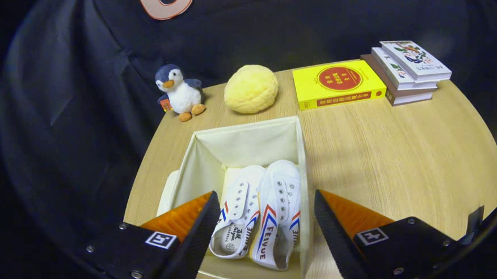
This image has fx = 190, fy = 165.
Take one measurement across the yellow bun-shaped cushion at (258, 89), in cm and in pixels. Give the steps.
Actual size ≈ 15.9 cm
Edges: (224, 89), (278, 89)
Size in pixels = 278 - 224 = 54 px
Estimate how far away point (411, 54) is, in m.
0.446
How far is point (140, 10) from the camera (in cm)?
58.1
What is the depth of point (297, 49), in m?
0.722
